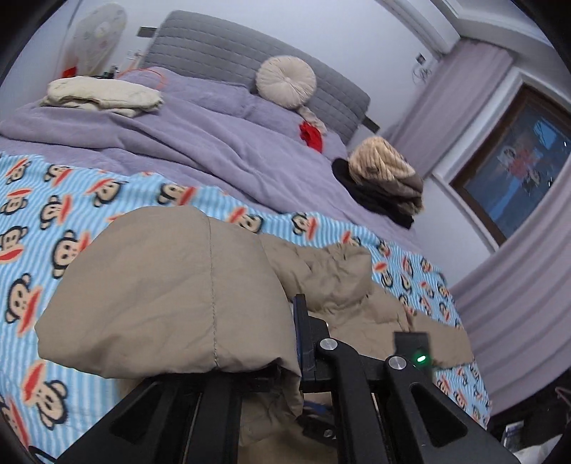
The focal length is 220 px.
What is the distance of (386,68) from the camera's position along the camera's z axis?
1.265m

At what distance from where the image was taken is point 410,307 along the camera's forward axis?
52.2 centimetres

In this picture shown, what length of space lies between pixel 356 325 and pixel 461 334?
1.897 feet

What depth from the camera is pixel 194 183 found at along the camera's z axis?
41.0cm

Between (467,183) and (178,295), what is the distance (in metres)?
1.815

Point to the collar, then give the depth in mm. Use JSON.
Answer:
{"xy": [335, 278], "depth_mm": 356}

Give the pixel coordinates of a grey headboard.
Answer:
(250, 50)

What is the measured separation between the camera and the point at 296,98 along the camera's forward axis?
113.3cm

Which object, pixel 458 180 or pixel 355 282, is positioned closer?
pixel 355 282

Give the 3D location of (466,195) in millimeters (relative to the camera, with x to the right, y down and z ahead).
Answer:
(1276, -342, 1158)

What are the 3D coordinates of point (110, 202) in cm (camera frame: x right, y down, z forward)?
(-29.6, -6.8, 27.6)

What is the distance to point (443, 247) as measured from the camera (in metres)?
1.177

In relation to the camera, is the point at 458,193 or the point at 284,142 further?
the point at 458,193

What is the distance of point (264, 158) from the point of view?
0.631 metres

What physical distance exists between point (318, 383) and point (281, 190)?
51.2 cm

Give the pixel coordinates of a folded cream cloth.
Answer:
[104,96]

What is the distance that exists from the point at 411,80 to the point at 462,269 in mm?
1648

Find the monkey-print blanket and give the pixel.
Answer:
(54, 221)

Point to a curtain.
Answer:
(518,286)

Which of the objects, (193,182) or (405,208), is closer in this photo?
(193,182)

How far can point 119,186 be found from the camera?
0.952 ft

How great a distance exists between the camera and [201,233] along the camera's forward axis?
9.0 cm

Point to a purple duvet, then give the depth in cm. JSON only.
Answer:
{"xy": [214, 143], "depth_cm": 55.2}
